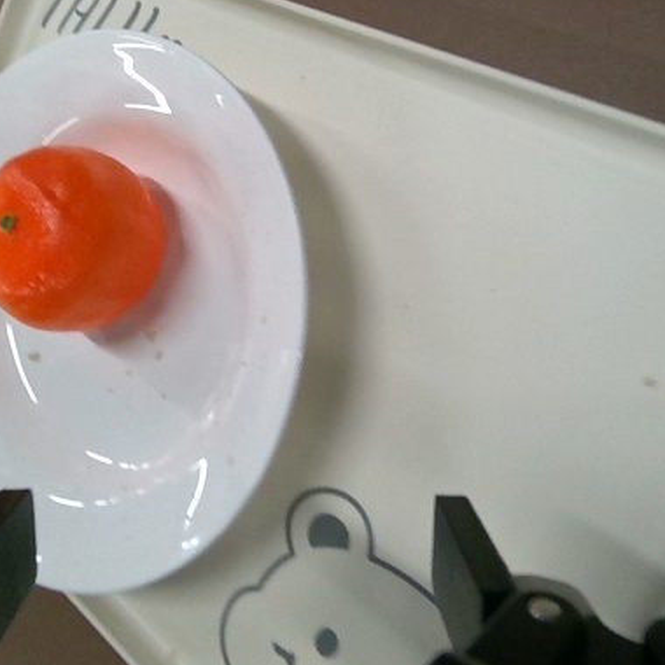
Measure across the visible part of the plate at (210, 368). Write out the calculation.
Actual span ≈ 21.7 cm
Edges: (42, 585), (162, 39)
Span in pixels = √((162 − 42)² + (585 − 39)²) = 559 px
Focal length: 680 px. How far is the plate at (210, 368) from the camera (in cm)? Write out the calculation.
Distance from the camera = focal length × actual span ÷ span in pixels = 680 × 21.7 ÷ 559 = 26.4 cm
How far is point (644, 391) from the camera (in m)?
0.196
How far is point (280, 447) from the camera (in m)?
0.255
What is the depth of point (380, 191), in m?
0.245
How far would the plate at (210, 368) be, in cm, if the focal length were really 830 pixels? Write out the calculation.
Distance from the camera = focal length × actual span ÷ span in pixels = 830 × 21.7 ÷ 559 = 32.2 cm
